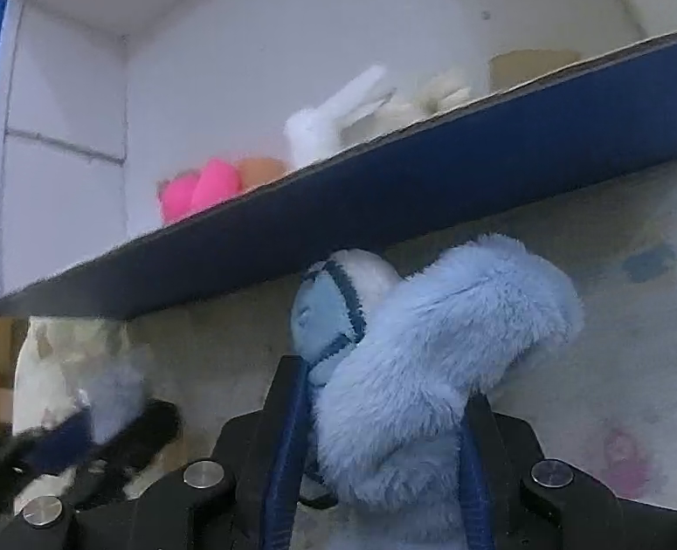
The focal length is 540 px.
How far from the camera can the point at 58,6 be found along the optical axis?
0.312 m

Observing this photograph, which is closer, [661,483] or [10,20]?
[661,483]

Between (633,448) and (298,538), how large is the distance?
14.3 cm

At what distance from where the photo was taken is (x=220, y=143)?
296 mm

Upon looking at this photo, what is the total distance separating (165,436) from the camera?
0.670 ft

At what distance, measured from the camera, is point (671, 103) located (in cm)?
10.4

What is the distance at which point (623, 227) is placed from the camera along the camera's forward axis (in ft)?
0.571

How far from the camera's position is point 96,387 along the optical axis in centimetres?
20.9

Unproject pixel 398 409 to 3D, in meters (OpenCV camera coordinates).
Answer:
(0.011, 0.026, 0.100)

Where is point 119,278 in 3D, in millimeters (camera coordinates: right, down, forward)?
(-83, 2, 192)

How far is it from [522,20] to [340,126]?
0.094 m

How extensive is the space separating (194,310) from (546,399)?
190mm

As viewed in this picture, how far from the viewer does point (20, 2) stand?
28.9 centimetres

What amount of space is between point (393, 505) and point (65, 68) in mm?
352

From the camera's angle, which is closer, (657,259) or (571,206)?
(657,259)

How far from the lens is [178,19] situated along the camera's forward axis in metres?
0.336

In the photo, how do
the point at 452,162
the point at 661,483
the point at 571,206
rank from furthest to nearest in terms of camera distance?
1. the point at 571,206
2. the point at 661,483
3. the point at 452,162

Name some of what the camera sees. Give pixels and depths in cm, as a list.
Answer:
- pink toy [201, 189]: 24.3 cm
- light blue plush toy [428, 402]: 10.0 cm
